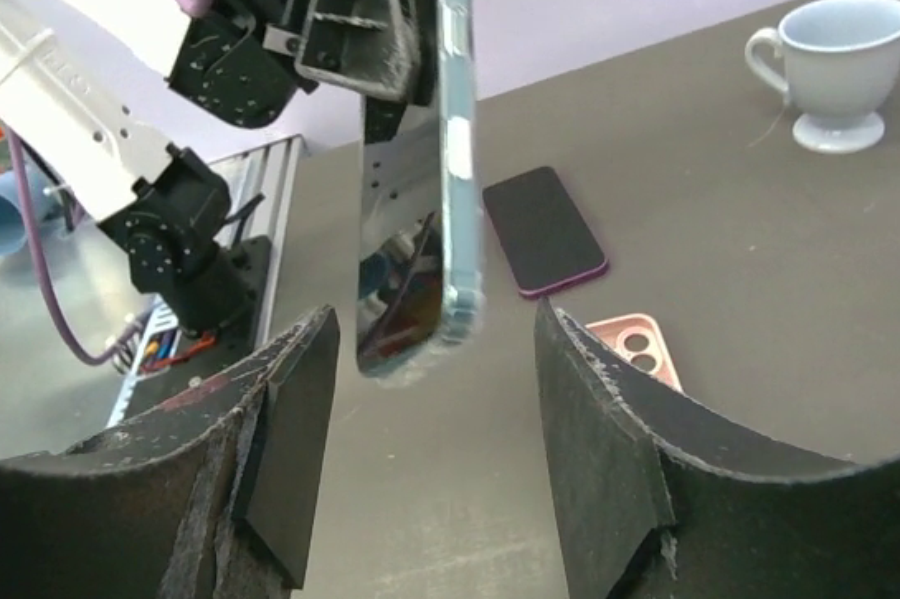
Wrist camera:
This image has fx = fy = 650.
Approach-axis distance from fingertips to the phone at column 550, row 249, please. In inches, please. Round it. Number only.
9

How much do the fingers need to go left or right to get in line with the phone at column 550, row 249 in inches? Round it.
3 to the right

